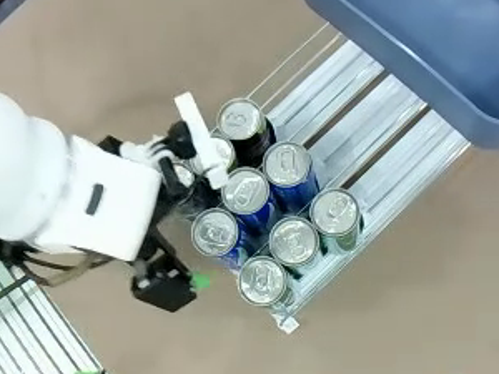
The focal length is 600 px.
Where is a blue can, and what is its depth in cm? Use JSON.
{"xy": [247, 195], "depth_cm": 63.7}
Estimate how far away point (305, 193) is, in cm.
66.2
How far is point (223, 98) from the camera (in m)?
0.82
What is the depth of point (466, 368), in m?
0.70
